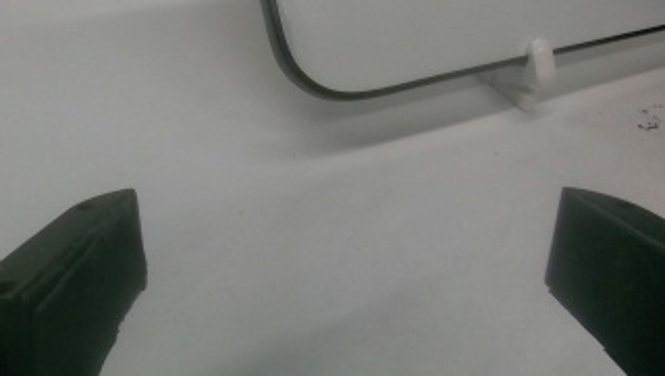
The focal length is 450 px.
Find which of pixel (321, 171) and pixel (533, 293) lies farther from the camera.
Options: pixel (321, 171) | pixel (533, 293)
pixel (321, 171)
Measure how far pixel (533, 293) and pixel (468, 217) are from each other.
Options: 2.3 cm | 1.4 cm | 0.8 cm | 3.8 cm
3.8 cm
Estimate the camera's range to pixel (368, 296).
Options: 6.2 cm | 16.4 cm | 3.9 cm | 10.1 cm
16.4 cm
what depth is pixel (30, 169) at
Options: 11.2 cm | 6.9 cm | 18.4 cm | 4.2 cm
18.4 cm
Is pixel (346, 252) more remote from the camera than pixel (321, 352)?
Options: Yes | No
Yes
